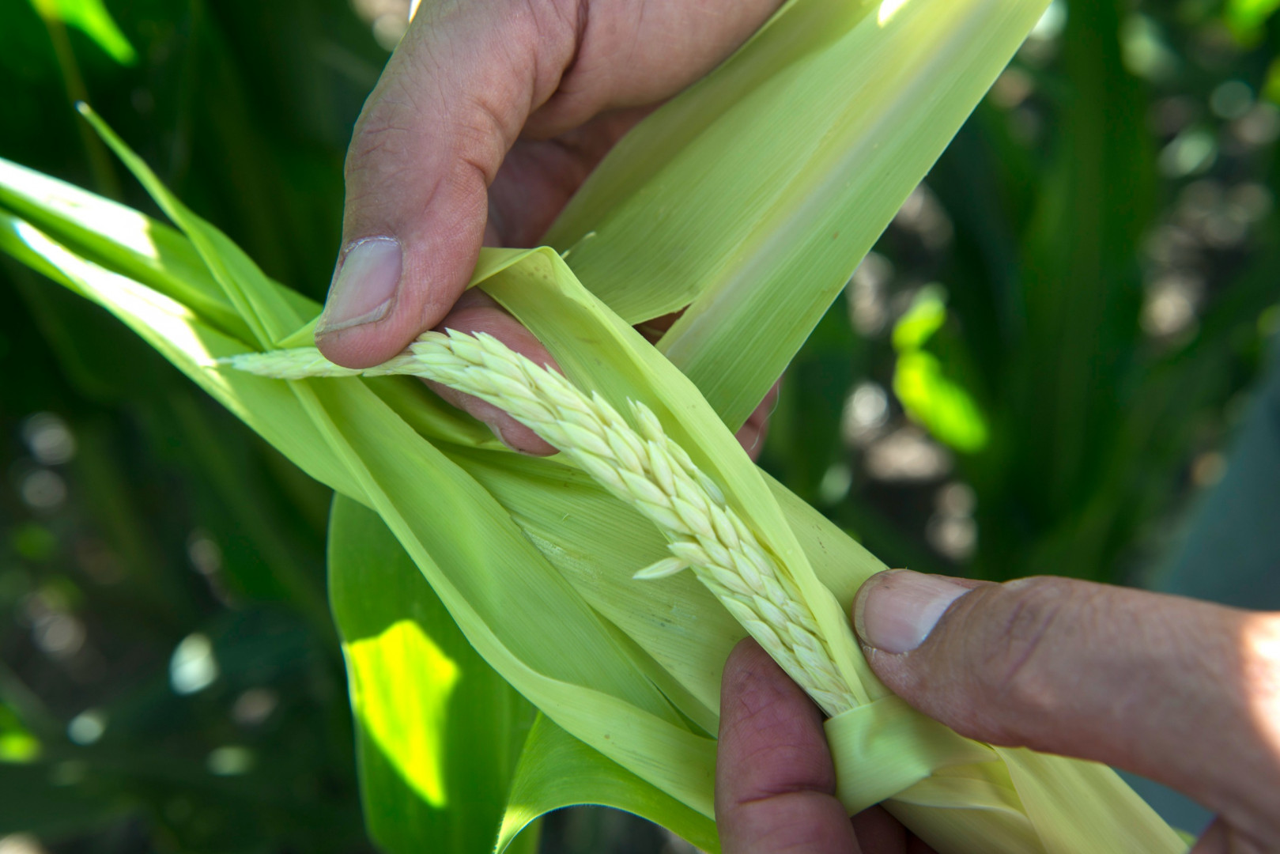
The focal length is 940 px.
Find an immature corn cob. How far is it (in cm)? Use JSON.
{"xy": [630, 479], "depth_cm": 12.0}
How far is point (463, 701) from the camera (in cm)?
16.6
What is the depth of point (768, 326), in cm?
15.2
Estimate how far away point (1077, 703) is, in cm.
11.6
